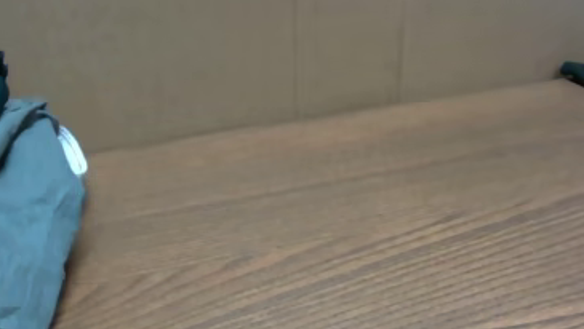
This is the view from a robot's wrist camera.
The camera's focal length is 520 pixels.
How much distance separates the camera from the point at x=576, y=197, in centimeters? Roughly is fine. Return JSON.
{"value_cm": 49}

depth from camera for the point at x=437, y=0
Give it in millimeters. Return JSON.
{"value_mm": 672}

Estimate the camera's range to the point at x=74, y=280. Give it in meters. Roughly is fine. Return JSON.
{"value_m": 0.38}

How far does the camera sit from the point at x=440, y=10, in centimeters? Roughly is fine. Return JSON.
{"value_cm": 68}

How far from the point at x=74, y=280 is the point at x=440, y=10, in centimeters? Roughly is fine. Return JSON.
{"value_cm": 54}

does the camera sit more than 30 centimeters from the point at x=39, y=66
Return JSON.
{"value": true}

